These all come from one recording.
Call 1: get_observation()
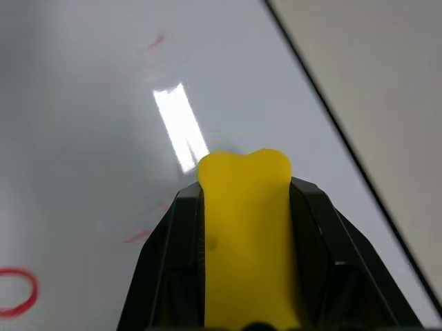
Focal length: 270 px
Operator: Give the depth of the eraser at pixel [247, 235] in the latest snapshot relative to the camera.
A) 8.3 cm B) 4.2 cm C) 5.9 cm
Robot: A
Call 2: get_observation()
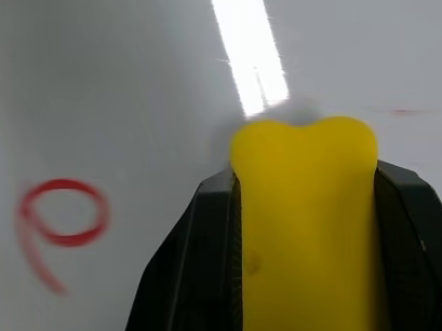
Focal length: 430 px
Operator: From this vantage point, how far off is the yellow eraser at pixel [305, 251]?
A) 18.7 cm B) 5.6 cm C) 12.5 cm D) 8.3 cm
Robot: D
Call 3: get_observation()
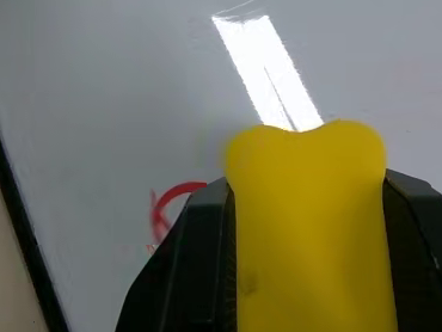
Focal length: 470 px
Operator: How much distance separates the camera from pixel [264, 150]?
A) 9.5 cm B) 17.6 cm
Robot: A
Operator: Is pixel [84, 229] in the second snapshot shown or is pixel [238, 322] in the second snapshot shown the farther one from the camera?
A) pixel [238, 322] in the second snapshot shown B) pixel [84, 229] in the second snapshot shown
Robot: B
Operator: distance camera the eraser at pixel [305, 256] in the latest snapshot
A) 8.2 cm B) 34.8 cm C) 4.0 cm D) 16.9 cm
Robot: A
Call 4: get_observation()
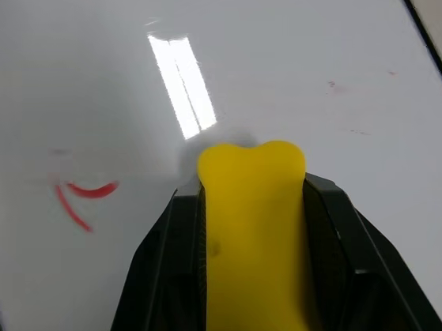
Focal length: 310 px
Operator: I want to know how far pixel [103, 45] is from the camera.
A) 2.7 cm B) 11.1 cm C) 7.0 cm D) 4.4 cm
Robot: B
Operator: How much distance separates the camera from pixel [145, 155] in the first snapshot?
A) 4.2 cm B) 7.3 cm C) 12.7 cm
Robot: C
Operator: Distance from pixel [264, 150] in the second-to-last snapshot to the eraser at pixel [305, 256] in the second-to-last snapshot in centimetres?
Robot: 2.4 cm.
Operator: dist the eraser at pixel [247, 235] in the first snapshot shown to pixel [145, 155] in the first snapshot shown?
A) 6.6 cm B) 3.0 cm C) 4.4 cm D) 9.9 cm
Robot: A
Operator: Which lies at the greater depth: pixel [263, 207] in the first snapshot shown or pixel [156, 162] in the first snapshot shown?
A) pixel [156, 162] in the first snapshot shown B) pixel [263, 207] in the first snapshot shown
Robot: A
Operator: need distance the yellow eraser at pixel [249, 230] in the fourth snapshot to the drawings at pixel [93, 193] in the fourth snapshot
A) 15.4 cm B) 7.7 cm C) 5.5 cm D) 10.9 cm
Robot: C
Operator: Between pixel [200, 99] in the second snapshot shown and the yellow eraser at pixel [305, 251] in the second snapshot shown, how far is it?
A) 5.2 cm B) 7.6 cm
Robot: A
